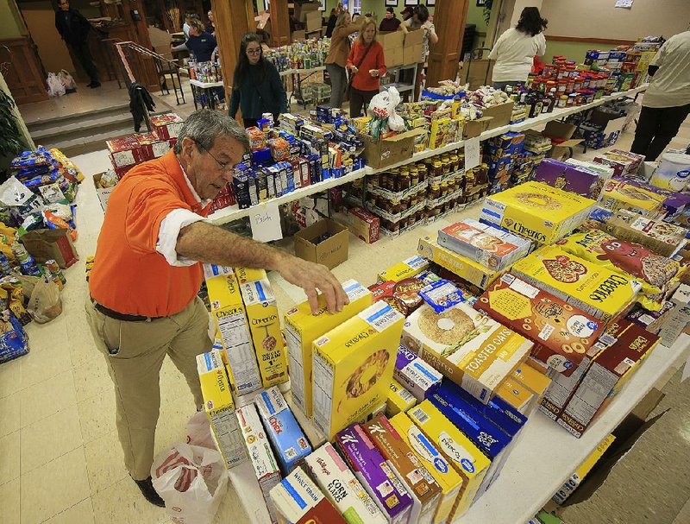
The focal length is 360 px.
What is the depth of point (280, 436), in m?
1.137
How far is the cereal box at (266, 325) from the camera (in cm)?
124.2
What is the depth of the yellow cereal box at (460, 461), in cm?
107.2
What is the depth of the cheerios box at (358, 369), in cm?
102.5
